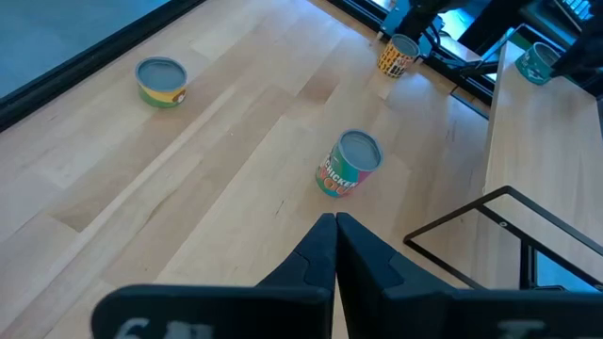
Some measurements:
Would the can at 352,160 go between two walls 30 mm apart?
No
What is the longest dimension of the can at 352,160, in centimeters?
Roughly 10 cm at its longest.
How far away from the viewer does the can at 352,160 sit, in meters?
Maybe 0.39 m.
